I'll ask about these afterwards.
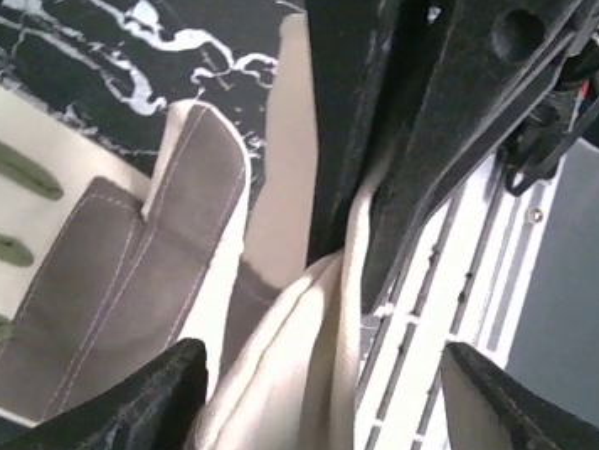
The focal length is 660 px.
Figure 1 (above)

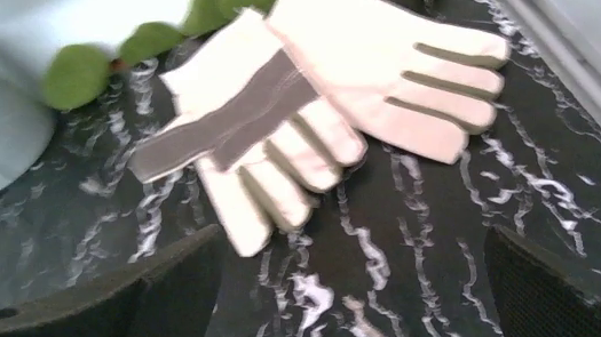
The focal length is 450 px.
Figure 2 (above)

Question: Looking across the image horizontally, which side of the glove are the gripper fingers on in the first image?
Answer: Right.

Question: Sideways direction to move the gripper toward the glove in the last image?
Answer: Right.

